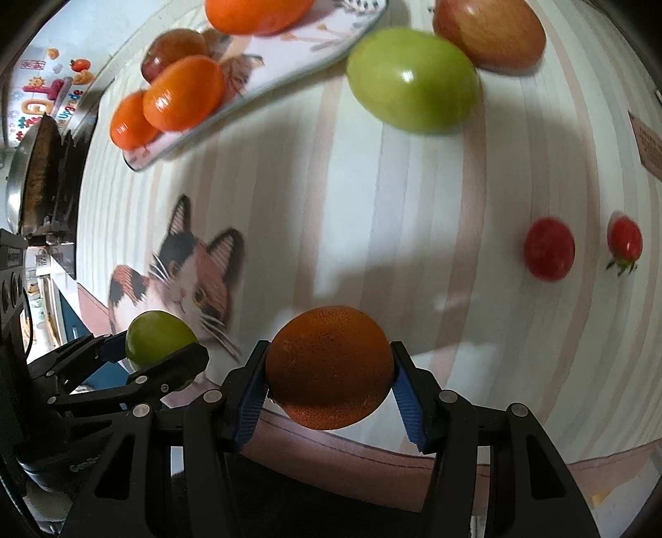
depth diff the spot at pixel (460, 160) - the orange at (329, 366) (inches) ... 0.9
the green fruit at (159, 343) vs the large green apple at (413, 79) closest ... large green apple
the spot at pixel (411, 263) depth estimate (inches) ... 4.9
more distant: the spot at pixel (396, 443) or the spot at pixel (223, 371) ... spot at pixel (223, 371)
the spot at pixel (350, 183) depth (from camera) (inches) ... 5.1
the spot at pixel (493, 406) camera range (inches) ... 4.5
